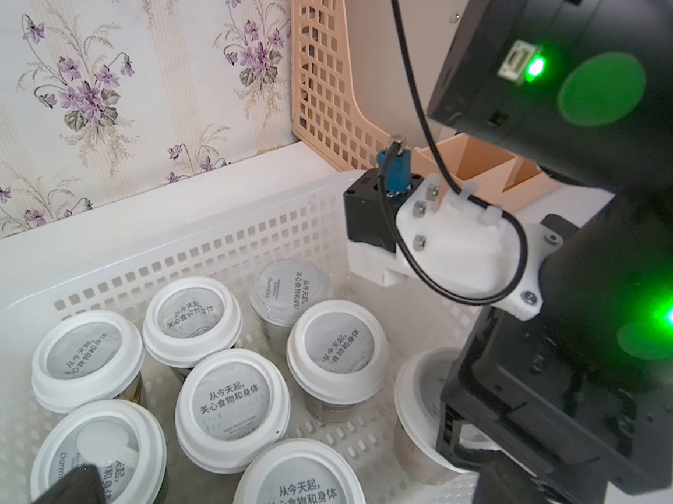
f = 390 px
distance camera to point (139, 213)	47 cm.
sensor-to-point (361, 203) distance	19 cm.
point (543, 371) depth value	15 cm.
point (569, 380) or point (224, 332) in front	Point (569, 380).
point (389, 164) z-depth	18 cm.
